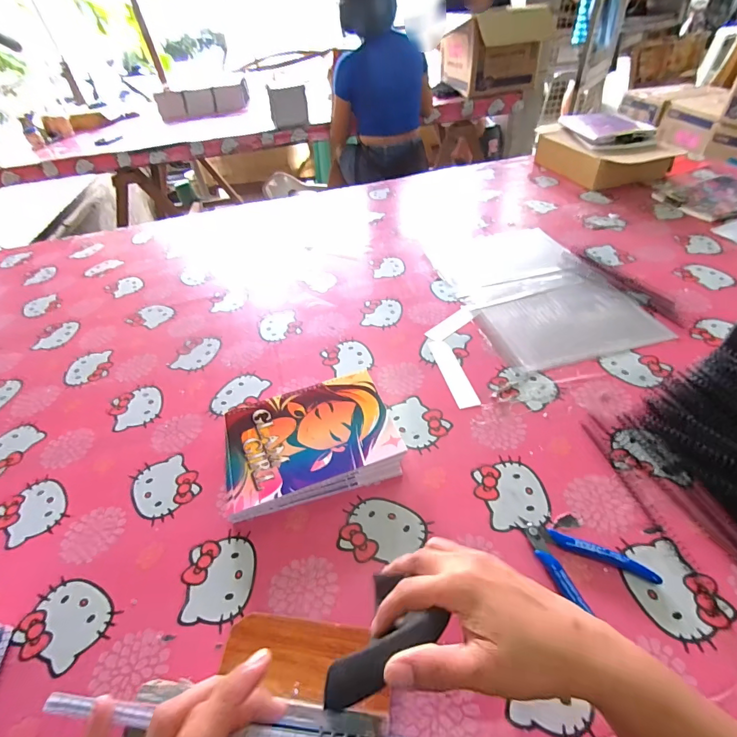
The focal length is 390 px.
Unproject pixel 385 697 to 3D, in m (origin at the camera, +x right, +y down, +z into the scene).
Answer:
(0.014, 0.267, 0.314)

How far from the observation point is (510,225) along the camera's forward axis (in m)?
0.88

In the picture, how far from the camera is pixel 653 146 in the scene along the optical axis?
957mm

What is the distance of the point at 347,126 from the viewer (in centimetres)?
165.4

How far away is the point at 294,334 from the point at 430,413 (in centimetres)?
28.0

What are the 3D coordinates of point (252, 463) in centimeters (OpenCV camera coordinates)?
(-13.5, 11.1, 44.9)

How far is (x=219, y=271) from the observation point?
856 millimetres

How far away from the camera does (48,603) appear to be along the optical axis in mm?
386

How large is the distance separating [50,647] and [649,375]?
74.3 cm

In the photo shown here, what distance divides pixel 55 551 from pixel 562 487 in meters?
0.56

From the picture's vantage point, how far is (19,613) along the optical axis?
1.246ft

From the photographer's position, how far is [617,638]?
218 mm

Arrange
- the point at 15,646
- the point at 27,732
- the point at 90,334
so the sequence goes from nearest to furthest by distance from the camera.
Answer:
the point at 27,732, the point at 15,646, the point at 90,334

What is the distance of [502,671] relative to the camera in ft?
0.67

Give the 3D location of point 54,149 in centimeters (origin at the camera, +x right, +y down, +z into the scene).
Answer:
(-163.3, -113.9, 201.0)

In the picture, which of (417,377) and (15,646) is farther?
(417,377)

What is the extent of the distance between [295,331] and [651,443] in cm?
52.5

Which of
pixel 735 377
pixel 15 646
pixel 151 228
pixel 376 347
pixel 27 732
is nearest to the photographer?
pixel 27 732

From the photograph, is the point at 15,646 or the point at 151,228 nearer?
the point at 15,646

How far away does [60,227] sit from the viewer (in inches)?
87.45

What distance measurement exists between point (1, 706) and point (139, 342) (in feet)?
1.61

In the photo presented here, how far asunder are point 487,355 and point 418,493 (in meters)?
0.25

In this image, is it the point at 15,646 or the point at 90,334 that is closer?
the point at 15,646
